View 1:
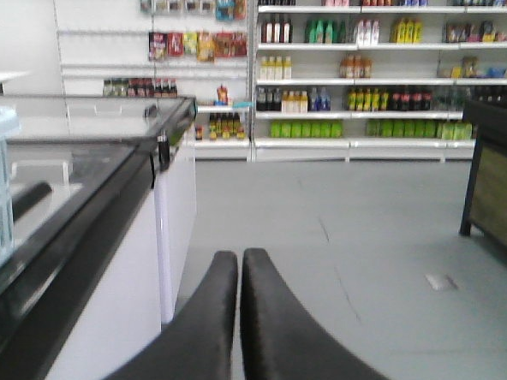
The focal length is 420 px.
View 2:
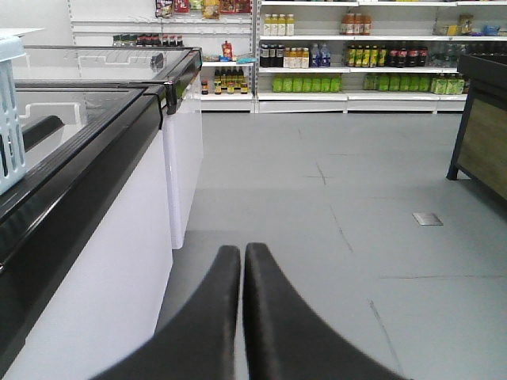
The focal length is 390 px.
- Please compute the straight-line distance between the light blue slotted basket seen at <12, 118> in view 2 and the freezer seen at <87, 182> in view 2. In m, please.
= 0.10
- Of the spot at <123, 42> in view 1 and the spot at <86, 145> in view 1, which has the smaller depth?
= spot at <86, 145> in view 1
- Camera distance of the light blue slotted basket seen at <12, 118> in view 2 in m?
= 0.40
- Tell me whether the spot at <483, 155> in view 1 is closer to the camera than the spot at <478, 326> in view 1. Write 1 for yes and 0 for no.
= 0
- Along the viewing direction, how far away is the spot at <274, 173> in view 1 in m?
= 3.56
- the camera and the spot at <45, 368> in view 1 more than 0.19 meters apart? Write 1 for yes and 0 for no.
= 1
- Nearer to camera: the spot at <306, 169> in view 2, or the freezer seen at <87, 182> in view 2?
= freezer seen at <87, 182> in view 2
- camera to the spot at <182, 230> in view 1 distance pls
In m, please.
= 1.41
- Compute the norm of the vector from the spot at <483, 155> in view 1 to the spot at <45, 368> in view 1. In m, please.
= 2.38
